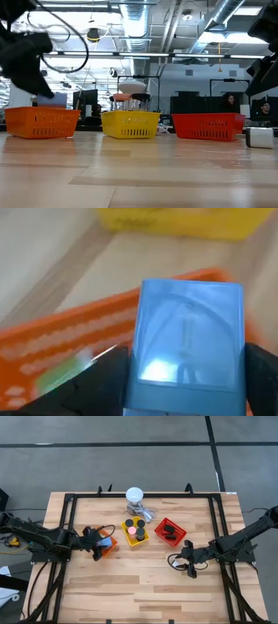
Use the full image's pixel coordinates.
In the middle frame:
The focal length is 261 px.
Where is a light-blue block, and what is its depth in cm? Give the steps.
Position in the image: (187, 343)
Opposite edges: (185, 414), (192, 281)
Apparent span = sqrt((192 - 185)^2 + (414 - 281)^2) = 133 px
True span ≈ 5.3 cm
Depth = focal length * true span / apparent span = 261 * 5.3 / 133 = 10.4 cm
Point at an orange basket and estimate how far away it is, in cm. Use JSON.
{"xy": [9, 358], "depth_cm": 14.4}
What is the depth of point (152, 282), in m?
0.113
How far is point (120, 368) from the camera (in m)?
0.088
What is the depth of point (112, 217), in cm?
21.3
